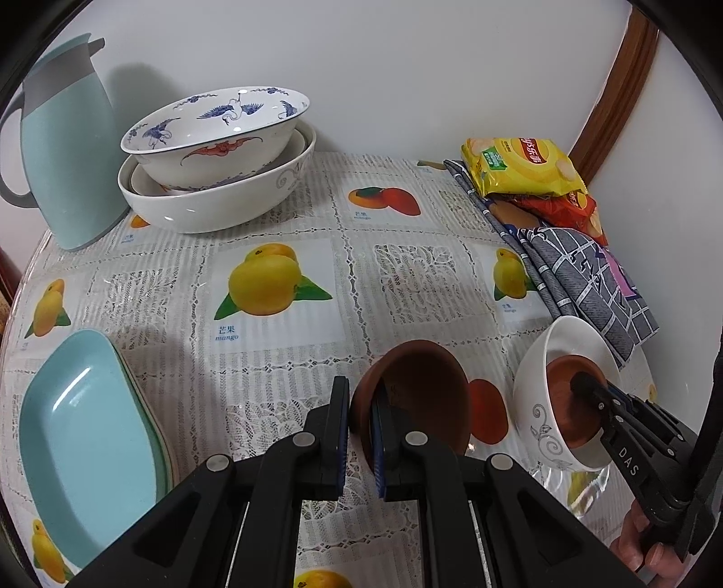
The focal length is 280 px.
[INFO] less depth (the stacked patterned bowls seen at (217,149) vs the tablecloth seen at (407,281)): the stacked patterned bowls
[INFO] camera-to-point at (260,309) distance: 0.193m
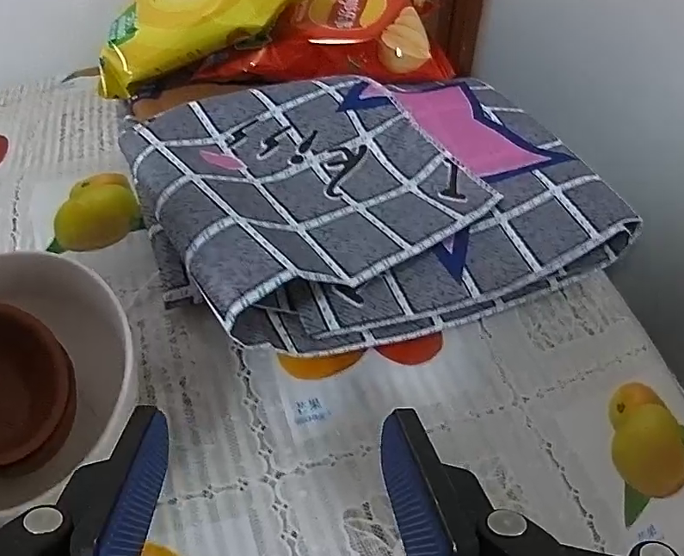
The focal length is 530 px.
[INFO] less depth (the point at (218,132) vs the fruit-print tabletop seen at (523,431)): the fruit-print tabletop seen at (523,431)
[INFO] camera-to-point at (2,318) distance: 0.188m
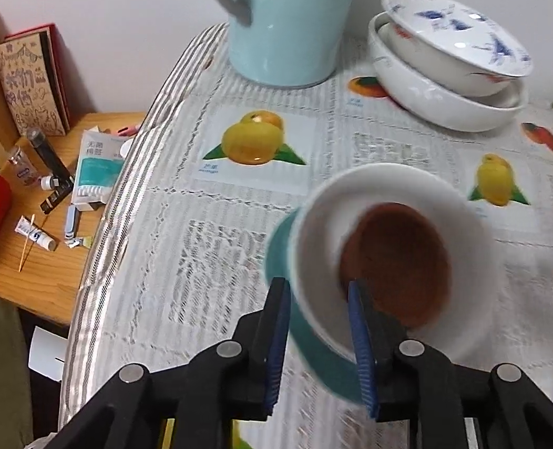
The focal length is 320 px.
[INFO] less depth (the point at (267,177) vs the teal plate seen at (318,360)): the teal plate seen at (318,360)
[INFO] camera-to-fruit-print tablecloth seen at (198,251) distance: 0.232m
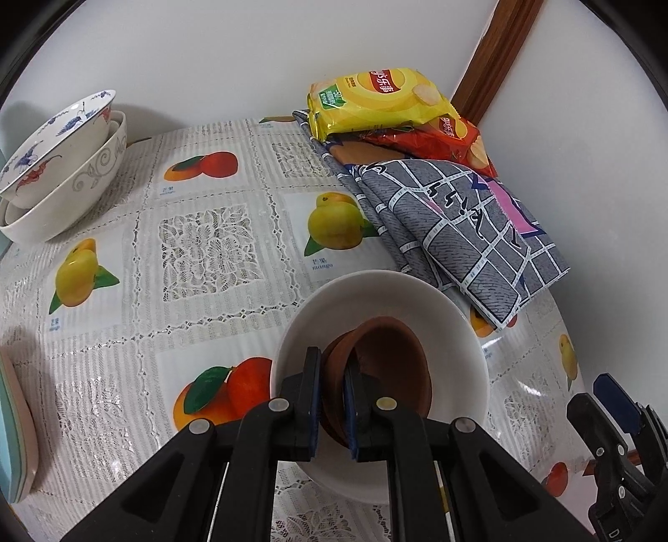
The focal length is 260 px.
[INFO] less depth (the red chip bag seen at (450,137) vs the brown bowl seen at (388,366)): the brown bowl
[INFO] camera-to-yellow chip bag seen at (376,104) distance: 0.238m
